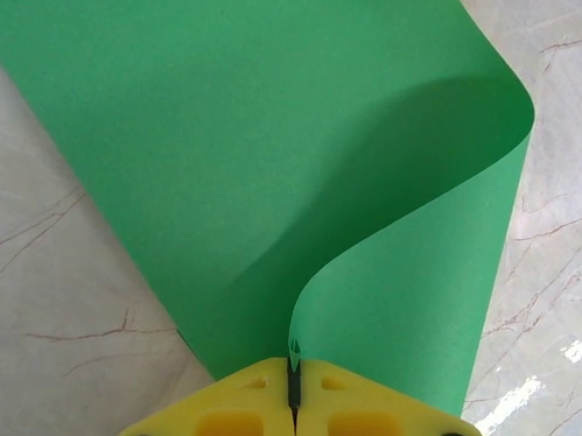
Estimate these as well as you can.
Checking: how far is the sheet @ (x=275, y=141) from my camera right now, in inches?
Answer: 3.7
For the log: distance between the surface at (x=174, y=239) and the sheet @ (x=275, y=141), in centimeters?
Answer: 2.8
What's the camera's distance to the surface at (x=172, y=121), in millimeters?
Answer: 86
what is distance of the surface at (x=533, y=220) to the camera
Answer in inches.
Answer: 5.0
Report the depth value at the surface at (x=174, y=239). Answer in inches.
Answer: 3.5
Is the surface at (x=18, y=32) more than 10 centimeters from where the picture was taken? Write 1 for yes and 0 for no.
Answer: 0
